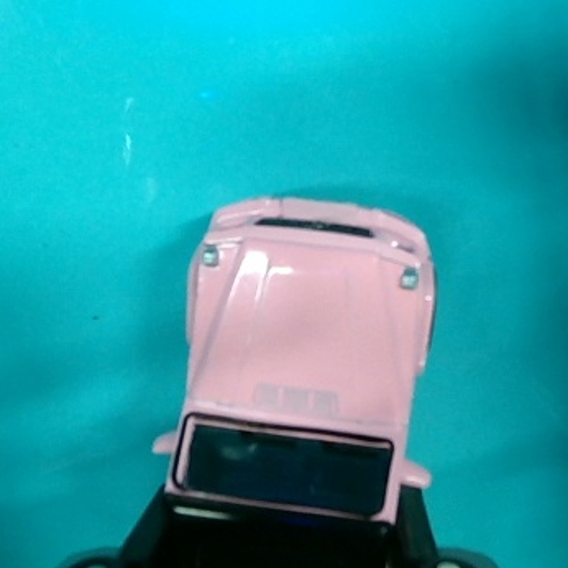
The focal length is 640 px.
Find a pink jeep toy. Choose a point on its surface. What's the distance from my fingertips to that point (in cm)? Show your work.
Where the fingertips would meet: at (292, 518), depth: about 16.4 cm
Pink jeep toy: at (309, 293), depth: about 13.8 cm
Forward = object depth - fingertip depth = 13.8 - 16.4 = -2.6 cm
Right of the fingertips: about 0.5 cm
Down from the fingertips: about -5.8 cm
Straight-line distance = sqrt(forward^2 + right^2 + down^2) = sqrt((-2.6)^2 + 0.5^2 + (-5.8)^2) = 6.4 cm
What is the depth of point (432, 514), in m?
0.20
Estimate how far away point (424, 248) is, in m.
0.16
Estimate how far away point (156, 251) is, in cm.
16.0
